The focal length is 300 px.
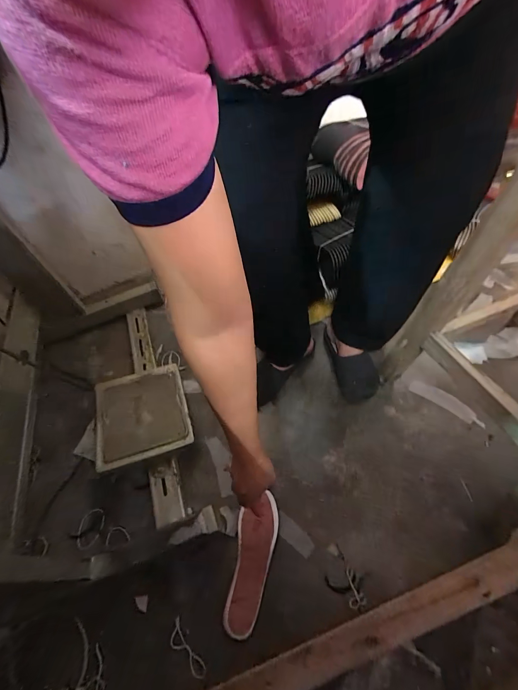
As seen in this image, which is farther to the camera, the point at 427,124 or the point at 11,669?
the point at 11,669

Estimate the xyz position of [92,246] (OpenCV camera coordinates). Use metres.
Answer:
(-0.583, -0.346, 1.022)

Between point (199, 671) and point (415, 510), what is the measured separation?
1.636 feet

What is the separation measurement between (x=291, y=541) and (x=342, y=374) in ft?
1.292

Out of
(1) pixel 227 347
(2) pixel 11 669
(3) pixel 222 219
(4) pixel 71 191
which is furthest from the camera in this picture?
(4) pixel 71 191

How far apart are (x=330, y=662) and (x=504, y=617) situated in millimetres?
315

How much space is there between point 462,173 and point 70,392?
107.5 cm

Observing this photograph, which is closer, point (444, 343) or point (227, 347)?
point (227, 347)

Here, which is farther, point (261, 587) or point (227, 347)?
point (261, 587)

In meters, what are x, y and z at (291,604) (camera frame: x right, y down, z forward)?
(0.059, 0.483, 0.563)

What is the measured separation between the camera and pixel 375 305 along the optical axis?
0.634 metres

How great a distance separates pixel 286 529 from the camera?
2.041ft

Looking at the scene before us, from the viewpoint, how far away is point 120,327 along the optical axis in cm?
106.9

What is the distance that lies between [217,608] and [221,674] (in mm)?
88

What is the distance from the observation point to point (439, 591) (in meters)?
0.463

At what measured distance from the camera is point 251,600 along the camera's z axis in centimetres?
56.6

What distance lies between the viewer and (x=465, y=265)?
1.473 ft

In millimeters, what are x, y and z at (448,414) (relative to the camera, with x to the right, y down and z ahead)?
(439, 163, 729)

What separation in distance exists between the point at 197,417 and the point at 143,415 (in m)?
0.138

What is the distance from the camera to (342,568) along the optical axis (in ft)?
1.914

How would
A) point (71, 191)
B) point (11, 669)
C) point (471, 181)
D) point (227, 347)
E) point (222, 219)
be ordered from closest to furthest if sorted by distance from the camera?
point (222, 219) < point (227, 347) < point (471, 181) < point (11, 669) < point (71, 191)

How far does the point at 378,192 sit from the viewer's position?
52.5 cm

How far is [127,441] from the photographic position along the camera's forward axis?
71.4 centimetres
